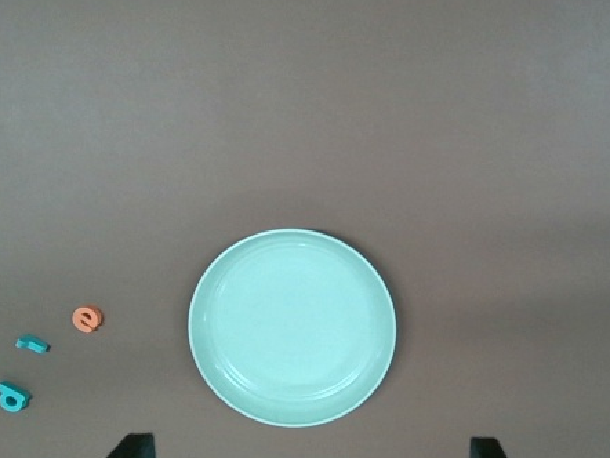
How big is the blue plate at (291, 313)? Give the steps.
Actual size ~ 19.8 cm
Edge pixels: (189, 328), (395, 328)
Size in the image = 395 - 189 = 206 px
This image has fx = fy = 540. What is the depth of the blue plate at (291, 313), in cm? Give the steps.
Depth = focal length * actual size / size in the image = 540 * 19.8 / 206 = 51.9 cm
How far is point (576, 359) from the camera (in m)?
0.538
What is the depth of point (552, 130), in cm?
49.5
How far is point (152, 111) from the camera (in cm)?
49.5
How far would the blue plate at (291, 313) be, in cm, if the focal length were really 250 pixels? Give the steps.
Depth = focal length * actual size / size in the image = 250 * 19.8 / 206 = 24.0 cm
